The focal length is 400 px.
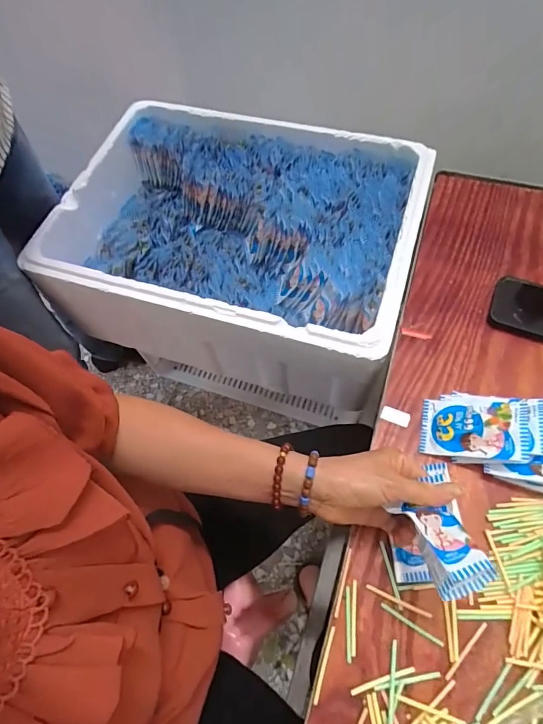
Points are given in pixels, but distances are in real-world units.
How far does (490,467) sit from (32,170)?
757 millimetres

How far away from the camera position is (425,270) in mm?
567

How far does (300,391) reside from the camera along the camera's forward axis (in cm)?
68.6

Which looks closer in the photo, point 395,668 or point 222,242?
point 395,668

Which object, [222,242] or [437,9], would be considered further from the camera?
[222,242]

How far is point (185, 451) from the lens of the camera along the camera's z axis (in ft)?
1.24

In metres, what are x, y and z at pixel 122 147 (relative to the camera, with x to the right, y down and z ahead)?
(-0.282, -0.404, 0.749)

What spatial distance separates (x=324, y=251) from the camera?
2.061ft

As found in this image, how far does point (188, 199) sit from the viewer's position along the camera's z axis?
0.76m

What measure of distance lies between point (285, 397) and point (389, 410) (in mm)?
692

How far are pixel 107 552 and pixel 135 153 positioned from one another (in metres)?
0.74

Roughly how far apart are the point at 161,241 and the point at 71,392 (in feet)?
1.78

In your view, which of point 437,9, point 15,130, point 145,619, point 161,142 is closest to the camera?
point 145,619

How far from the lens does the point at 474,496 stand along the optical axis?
1.400 ft

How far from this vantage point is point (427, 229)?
601 mm

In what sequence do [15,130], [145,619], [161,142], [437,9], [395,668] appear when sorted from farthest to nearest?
[161,142], [15,130], [437,9], [395,668], [145,619]

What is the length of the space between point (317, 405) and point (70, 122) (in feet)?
2.80

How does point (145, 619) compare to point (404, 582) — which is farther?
point (404, 582)

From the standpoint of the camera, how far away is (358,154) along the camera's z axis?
692 mm

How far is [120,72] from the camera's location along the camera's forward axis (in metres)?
0.69

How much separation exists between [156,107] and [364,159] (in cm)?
38.9

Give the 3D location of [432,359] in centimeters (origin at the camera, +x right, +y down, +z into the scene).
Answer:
(20.7, -0.4, 50.9)

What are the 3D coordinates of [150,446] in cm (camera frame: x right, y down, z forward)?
(-11.4, 8.0, 37.6)
